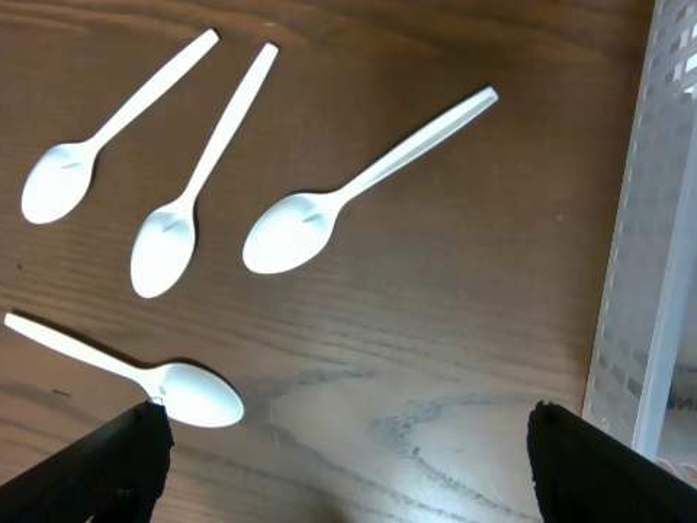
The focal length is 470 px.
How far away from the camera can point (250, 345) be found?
0.28 metres

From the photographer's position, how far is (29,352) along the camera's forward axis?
1.005 ft

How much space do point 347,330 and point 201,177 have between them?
0.411 ft

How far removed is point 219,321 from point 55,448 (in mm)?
149

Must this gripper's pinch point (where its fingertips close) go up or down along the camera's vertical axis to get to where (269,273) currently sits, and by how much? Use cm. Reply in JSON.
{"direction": "up", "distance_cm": 2.7}

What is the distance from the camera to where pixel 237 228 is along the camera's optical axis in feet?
0.92

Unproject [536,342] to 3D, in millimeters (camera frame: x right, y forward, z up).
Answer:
(104, 262, -45)

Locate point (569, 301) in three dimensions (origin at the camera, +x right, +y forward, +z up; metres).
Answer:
(0.121, 0.257, -0.022)

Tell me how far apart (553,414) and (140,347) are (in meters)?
0.27

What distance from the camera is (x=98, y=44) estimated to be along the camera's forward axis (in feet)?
0.93

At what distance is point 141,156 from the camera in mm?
284

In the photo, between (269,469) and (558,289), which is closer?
(558,289)

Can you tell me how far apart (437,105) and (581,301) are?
0.435ft

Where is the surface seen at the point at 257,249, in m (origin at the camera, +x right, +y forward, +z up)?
(-0.054, 0.278, 0.007)

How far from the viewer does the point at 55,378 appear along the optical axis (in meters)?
0.30

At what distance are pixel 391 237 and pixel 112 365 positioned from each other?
0.638 ft

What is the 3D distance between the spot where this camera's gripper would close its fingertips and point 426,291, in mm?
179

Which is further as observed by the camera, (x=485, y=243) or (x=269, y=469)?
(x=269, y=469)

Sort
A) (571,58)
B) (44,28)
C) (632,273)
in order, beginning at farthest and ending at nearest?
(44,28)
(571,58)
(632,273)

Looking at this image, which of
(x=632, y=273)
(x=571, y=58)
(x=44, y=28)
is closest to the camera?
(x=632, y=273)

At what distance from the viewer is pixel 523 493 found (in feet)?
0.88

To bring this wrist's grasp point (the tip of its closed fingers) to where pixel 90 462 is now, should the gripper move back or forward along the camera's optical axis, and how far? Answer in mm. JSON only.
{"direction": "back", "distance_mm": 24}

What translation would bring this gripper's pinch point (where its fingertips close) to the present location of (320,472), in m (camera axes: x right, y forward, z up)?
(-0.015, 0.190, -0.095)

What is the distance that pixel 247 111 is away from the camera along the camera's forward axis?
273mm

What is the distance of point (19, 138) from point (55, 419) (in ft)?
0.60

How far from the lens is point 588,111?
248 mm

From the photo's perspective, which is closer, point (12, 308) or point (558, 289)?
point (558, 289)
